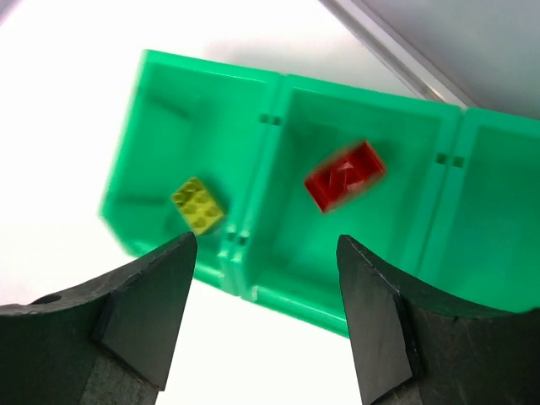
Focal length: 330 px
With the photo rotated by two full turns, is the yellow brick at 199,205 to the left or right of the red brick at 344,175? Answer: Left
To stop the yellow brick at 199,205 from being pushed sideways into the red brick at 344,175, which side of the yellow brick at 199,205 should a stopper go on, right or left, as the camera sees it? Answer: Right
